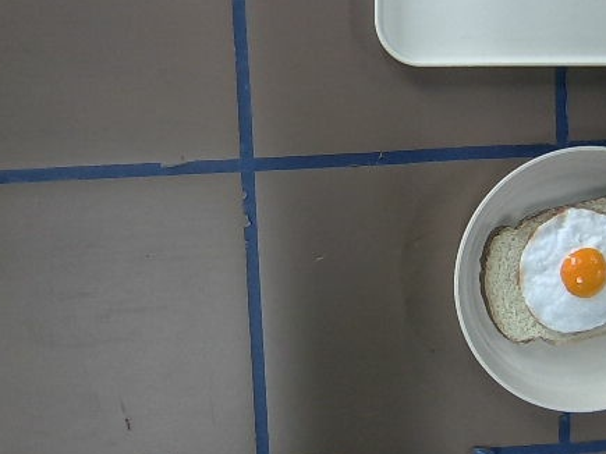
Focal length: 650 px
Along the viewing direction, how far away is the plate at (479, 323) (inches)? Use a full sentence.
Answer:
The plate at (479, 323) has a depth from the camera of 19.0 in.
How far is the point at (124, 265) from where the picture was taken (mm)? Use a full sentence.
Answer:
The point at (124, 265) lies at roughly 490 mm from the camera.
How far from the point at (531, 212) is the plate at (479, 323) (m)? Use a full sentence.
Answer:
The Euclidean distance from the plate at (479, 323) to the point at (531, 212) measures 0.094 m.
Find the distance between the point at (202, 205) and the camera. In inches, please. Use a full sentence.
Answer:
The range from the camera to the point at (202, 205) is 19.2 in.
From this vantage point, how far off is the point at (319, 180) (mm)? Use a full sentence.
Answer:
The depth of the point at (319, 180) is 489 mm.
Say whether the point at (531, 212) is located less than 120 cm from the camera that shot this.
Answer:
yes
